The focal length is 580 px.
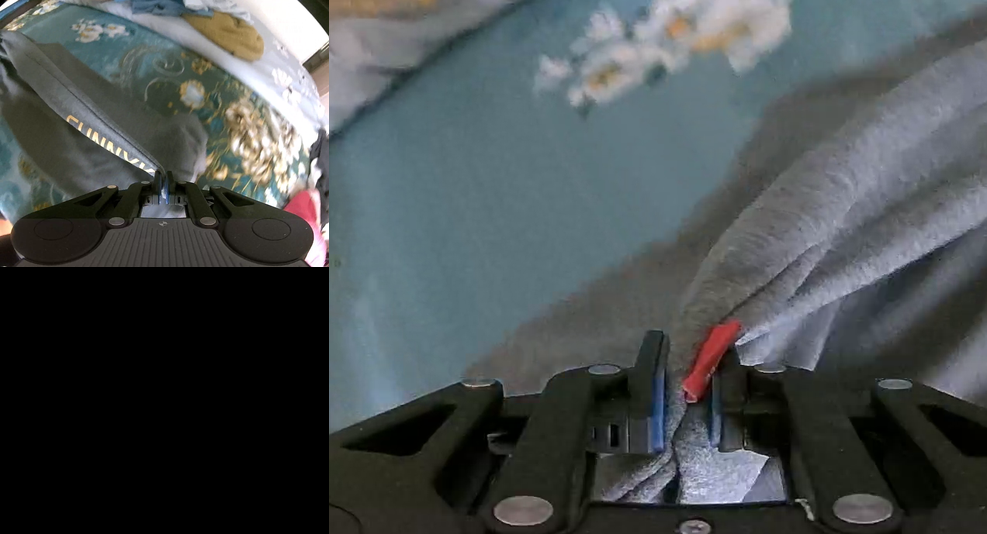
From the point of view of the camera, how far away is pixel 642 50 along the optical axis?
1.243 feet

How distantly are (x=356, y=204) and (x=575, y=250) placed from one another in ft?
0.68

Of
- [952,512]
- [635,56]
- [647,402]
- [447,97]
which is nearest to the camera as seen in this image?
[952,512]

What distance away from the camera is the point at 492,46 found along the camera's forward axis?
43.1 centimetres

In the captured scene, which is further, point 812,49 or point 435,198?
point 435,198

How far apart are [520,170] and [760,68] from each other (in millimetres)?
168

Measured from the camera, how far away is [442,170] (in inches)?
15.48

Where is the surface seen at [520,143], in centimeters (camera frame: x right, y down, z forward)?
(-9.4, -8.2, 38.0)

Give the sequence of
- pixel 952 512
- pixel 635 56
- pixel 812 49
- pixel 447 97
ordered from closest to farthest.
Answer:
pixel 952 512, pixel 812 49, pixel 635 56, pixel 447 97

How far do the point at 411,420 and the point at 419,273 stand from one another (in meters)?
0.30

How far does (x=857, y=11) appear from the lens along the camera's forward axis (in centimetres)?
33.5

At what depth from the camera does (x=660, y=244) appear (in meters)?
0.31

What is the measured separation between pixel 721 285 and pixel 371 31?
1.344ft

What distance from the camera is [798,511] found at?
2.49 inches

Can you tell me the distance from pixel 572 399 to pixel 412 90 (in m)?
0.43

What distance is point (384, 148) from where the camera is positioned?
423 millimetres

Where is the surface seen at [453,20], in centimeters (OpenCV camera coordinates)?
(-17.1, -19.7, 42.3)

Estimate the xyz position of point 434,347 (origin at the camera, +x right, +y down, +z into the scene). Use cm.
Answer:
(-13.7, 5.2, 33.6)

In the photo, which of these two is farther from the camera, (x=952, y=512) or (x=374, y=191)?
(x=374, y=191)

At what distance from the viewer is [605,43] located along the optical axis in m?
0.39

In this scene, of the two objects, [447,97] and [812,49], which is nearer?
[812,49]

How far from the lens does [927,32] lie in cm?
31.1

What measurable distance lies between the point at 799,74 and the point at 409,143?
0.29 meters
